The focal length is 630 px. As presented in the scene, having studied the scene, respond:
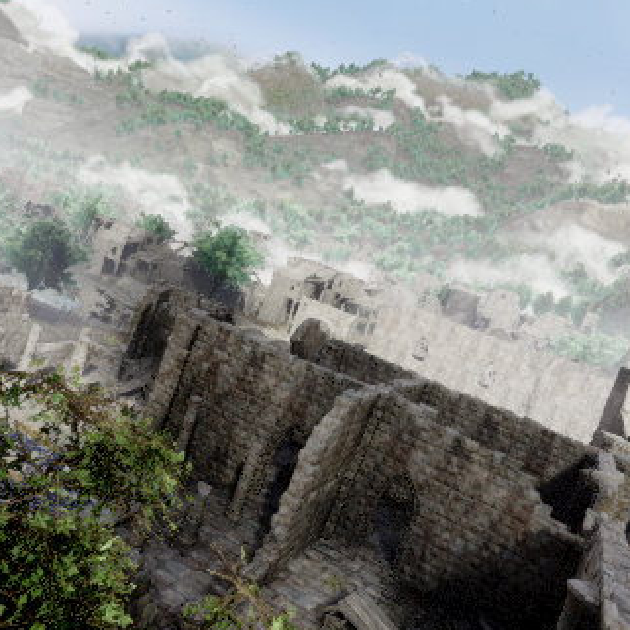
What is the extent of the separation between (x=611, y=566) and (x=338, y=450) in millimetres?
10951

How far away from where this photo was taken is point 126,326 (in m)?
77.3

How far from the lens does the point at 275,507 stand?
29.1 m

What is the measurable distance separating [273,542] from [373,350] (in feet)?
188

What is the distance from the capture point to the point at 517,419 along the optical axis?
34.3 metres

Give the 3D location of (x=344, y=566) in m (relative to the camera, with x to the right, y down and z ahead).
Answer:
(1.15, 10.25, 26.16)

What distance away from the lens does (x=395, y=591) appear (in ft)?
84.4

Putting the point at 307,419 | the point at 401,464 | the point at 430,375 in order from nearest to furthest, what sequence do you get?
the point at 401,464
the point at 307,419
the point at 430,375

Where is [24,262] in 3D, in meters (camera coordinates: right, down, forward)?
(-24.39, -4.40, 51.01)

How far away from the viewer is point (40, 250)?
5134 centimetres

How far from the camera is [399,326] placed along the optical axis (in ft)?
258

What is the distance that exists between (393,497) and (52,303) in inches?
2222

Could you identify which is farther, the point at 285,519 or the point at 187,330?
the point at 187,330

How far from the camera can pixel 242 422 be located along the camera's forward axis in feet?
98.4

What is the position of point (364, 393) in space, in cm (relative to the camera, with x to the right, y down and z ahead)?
(197, 323, 2612)

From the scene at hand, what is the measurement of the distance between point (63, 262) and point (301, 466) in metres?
37.4

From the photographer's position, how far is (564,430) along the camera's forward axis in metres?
69.0

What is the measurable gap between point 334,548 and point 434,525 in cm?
436

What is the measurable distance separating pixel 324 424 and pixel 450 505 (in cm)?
658

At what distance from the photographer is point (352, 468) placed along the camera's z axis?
27.4 meters

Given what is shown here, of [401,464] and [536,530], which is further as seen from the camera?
[401,464]

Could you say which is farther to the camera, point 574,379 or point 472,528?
point 574,379

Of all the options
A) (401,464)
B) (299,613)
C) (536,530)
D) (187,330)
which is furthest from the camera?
(187,330)
